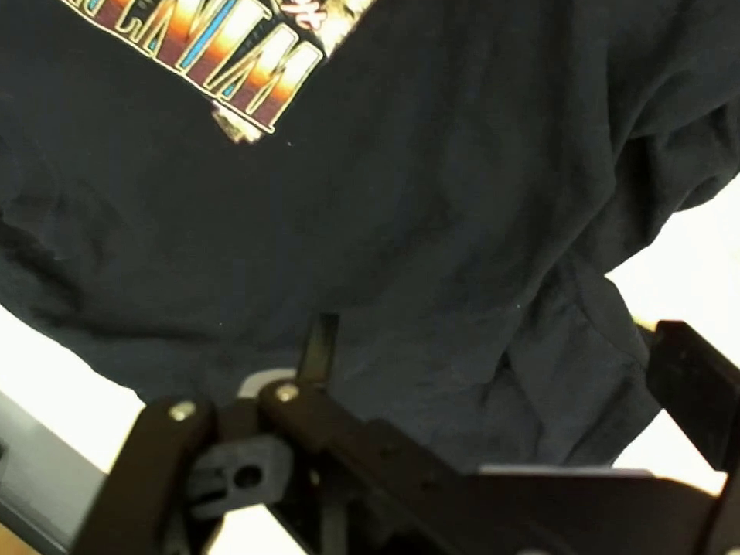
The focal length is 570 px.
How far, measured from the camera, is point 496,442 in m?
0.31

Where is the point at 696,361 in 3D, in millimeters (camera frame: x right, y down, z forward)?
(79, 20, 134)

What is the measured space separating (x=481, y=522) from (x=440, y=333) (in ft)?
0.60

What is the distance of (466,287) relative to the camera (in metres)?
0.23

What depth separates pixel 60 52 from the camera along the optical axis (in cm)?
26.4

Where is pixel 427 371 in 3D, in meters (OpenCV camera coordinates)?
(0.029, 0.047, 0.282)

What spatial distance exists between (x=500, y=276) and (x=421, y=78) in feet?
0.27

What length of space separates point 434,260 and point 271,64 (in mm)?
107

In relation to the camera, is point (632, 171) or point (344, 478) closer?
point (344, 478)

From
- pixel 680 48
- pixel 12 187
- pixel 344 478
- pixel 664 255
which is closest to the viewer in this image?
pixel 344 478

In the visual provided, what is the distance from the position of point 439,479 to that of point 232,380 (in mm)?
265

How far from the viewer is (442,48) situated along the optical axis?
8.22 inches

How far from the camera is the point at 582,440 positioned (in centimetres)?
27.0

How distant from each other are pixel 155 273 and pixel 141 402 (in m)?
0.10

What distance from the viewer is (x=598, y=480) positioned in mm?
92

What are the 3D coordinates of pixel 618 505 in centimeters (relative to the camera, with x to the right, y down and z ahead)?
(3.9, 3.5, 8.6)

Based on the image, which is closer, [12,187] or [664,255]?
[664,255]

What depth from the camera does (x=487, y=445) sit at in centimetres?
31.4

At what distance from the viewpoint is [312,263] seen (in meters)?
0.28

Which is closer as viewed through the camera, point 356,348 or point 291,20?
point 291,20

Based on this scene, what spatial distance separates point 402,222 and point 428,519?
171 mm

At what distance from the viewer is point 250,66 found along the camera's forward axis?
24.5 centimetres

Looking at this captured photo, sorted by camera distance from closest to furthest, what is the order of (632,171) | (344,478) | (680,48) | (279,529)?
(344,478) < (680,48) < (632,171) < (279,529)
